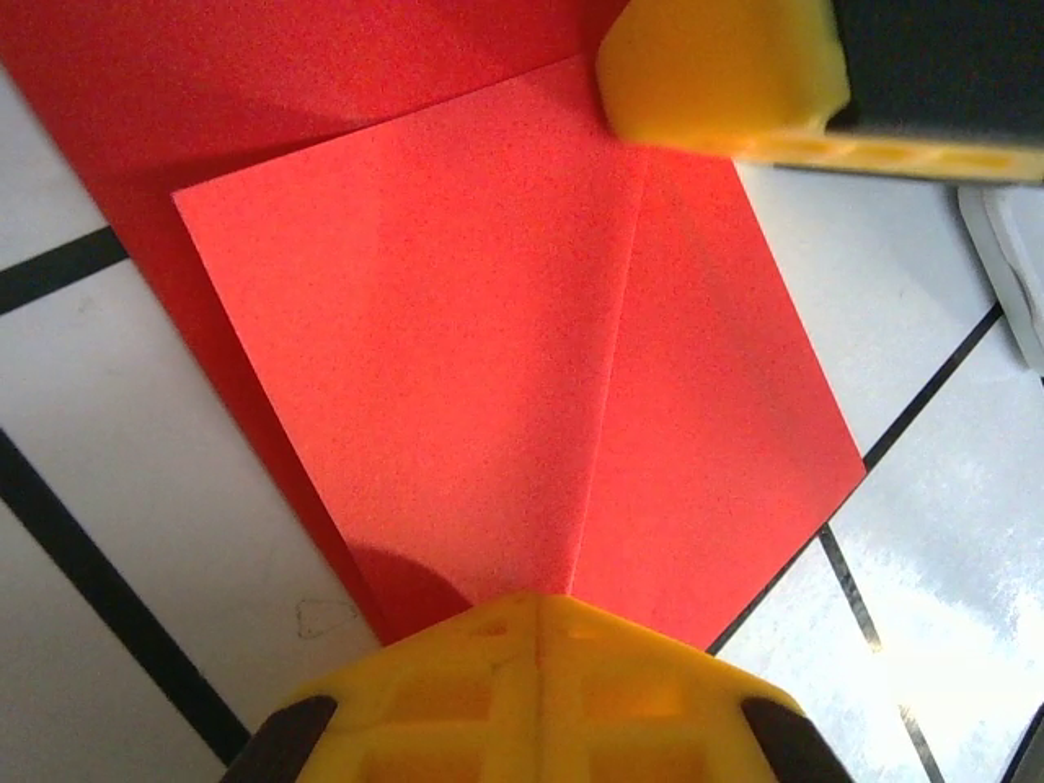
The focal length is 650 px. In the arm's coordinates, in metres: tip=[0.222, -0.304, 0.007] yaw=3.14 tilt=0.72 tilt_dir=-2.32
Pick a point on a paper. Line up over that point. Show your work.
Paper: pixel (490, 327)
Spot straight below the gripper: (523, 627)
Error right in the image ≈ -0.006 m
Error up in the image ≈ 0.044 m
Image right, in the arm's axes = (cos(yaw), sin(yaw)) = (cos(3.14), sin(3.14)) = (-1.000, 0.002)
Image up, in the arm's axes = (-sin(yaw), cos(yaw)) = (-0.002, -1.000)
Move = error right * image right + error up * image up = -0.006 * (-1.000, 0.002) + 0.044 * (-0.002, -1.000) = (0.006, -0.044) m
Target = tip + move = (0.222, -0.304) + (0.006, -0.044) = (0.228, -0.348) m
Length of the move = sqrt(0.006^2 + (-0.044)^2) = 0.044 m
Lined up already (within 0.02 m)? 0.044 >= 0.02, so no
